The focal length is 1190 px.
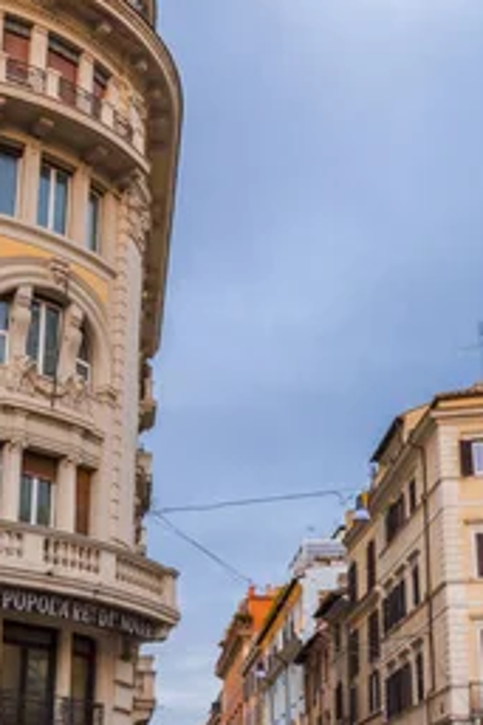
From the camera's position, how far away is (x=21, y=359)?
79.8ft

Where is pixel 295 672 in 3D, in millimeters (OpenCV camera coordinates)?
(3279, 18817, 70586)

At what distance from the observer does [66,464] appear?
24.5 meters

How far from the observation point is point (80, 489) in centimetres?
2498

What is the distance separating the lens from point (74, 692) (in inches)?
898

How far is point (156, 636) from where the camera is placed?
24042 millimetres

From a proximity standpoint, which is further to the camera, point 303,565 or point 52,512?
point 303,565

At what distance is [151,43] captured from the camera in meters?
29.7

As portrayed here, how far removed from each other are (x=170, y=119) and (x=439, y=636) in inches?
734

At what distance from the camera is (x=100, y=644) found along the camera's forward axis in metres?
23.4

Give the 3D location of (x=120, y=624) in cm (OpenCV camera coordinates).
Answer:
(-239, 517, 2297)

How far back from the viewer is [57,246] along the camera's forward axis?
26.1 metres

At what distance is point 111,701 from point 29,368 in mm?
6957

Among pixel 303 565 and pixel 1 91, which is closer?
pixel 1 91

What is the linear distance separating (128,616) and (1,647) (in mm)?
2682

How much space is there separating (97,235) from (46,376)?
450cm

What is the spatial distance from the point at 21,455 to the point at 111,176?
7883mm

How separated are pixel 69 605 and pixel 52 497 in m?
3.01

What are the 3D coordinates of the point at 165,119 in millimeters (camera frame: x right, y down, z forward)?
(-1996, -6215, 31922)

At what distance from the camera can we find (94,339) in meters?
26.4
